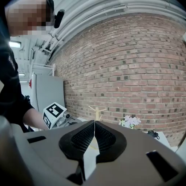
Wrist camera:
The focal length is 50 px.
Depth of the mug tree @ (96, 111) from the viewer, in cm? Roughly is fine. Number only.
37
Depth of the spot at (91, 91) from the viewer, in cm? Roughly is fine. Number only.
75
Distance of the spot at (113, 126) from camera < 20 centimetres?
Yep.
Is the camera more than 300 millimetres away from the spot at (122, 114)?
Yep.
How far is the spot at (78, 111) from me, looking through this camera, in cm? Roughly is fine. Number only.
92
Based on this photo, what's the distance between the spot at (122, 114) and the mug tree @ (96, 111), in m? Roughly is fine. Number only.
0.37
